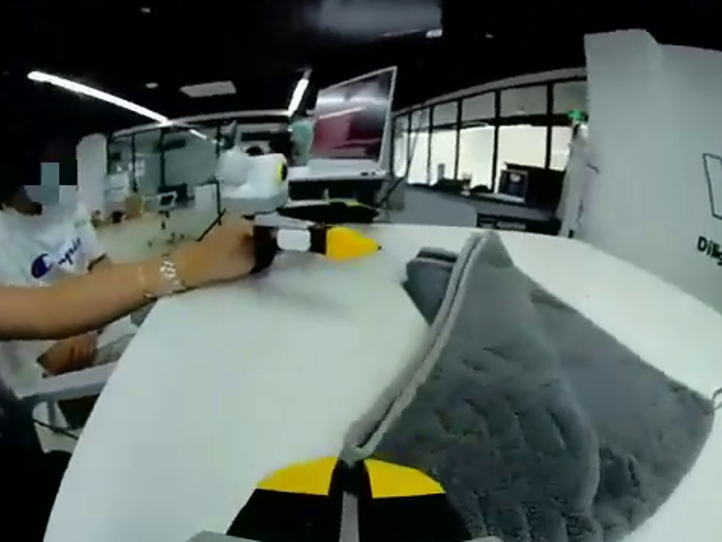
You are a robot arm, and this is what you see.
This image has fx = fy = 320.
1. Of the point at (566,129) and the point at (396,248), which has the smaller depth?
point at (396,248)
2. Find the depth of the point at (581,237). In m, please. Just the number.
2.32
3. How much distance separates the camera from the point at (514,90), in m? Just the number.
3.64
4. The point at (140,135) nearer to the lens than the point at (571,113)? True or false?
False
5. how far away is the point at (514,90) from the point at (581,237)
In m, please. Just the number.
2.63
